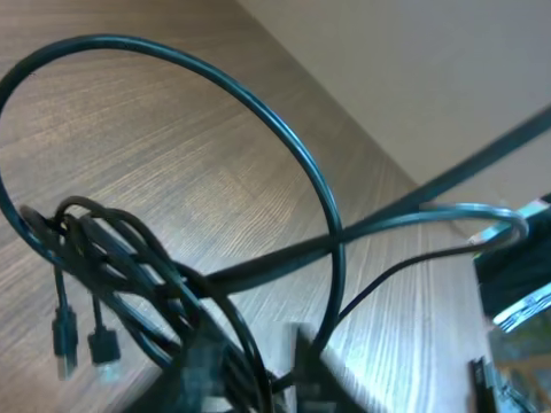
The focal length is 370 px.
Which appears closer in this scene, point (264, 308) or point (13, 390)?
point (13, 390)

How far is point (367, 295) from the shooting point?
18.38 inches

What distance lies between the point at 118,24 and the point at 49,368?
40.7cm

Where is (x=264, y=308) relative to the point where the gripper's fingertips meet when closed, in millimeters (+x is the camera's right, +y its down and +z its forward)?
(-4, 60, 249)

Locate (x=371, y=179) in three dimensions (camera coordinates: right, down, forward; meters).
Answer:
(0.175, -0.050, 0.695)

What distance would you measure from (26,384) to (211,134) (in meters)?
0.317

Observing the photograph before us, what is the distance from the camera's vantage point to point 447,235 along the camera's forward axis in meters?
0.786

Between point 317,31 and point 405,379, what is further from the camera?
point 317,31

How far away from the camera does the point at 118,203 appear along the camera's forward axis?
0.302 meters

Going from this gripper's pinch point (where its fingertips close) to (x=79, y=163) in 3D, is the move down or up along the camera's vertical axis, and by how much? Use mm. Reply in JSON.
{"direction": "up", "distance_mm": 70}

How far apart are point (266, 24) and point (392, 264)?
55.8cm

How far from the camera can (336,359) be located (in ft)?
1.207

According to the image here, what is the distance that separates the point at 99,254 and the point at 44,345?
149 millimetres

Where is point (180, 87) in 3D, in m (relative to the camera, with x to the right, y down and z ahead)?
(-0.119, -0.149, 0.460)

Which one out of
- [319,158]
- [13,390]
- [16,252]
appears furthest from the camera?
[319,158]

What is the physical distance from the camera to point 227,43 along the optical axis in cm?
63.1

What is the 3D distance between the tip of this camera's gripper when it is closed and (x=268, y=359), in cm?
23.9

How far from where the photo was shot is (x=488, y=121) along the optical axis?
0.747 m

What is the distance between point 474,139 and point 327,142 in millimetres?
331

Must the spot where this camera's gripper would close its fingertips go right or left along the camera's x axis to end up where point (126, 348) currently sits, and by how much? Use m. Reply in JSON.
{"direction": "left", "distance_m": 0.093}

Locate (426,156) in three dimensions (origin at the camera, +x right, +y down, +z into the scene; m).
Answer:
(0.323, -0.107, 0.818)

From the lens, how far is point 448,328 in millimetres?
559

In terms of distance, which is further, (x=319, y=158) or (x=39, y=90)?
(x=319, y=158)

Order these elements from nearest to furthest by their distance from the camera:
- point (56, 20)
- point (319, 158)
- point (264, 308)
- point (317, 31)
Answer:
point (264, 308) → point (56, 20) → point (319, 158) → point (317, 31)

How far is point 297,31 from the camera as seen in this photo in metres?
0.775

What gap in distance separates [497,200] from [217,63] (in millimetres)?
649

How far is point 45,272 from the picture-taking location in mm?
234
